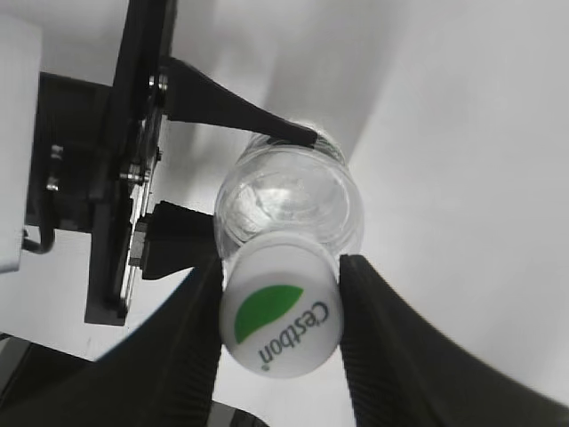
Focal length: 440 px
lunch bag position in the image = Not in this picture.
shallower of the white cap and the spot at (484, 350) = The white cap.
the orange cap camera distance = No orange cap in this image.
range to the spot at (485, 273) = 0.283 m.
